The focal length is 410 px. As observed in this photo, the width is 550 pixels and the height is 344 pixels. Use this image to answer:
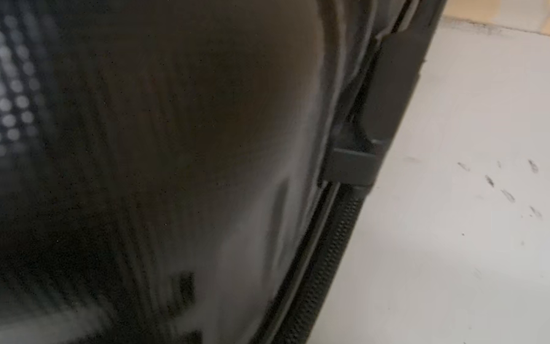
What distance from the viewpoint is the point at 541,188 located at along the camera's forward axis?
0.330 metres

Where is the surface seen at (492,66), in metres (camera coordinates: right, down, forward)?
(0.187, -0.087, 0.436)

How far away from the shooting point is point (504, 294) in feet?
0.875

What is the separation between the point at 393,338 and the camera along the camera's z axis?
0.237 m

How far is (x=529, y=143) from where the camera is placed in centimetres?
36.4

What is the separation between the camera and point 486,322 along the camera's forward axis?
0.252 metres

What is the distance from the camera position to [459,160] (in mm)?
341

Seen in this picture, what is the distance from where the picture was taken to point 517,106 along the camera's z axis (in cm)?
39.7

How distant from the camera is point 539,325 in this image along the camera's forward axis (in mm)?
257

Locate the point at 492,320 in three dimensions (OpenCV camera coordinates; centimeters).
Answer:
(11.4, 7.7, 25.4)

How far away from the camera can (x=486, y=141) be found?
0.360 metres
